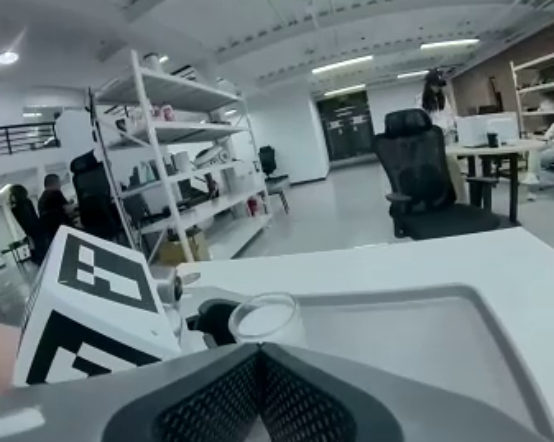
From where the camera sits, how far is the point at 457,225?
1.10 metres

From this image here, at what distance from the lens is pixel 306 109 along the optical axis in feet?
16.19

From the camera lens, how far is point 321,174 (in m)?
5.15

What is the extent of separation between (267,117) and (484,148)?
434.8 cm

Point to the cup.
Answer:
(267, 316)

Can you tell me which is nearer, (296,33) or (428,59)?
(296,33)

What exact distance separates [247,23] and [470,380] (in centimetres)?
388.2

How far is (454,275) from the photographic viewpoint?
1.017 feet

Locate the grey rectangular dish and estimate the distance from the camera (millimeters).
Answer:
(441, 327), 208 millimeters

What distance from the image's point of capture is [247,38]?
127.19 inches

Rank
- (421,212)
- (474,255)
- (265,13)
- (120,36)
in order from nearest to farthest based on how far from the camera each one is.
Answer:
(474,255), (421,212), (120,36), (265,13)

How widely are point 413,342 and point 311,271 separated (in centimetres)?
24.2

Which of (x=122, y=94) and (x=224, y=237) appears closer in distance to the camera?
(x=122, y=94)

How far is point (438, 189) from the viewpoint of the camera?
1.41 meters

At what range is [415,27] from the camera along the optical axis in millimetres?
3507

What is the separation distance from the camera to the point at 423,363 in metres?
0.18

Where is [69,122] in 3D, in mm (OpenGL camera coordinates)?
(-5807, 2864, -5504)

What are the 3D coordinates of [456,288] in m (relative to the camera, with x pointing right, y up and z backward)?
(0.203, -0.074, -0.242)

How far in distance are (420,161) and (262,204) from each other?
8.782 feet
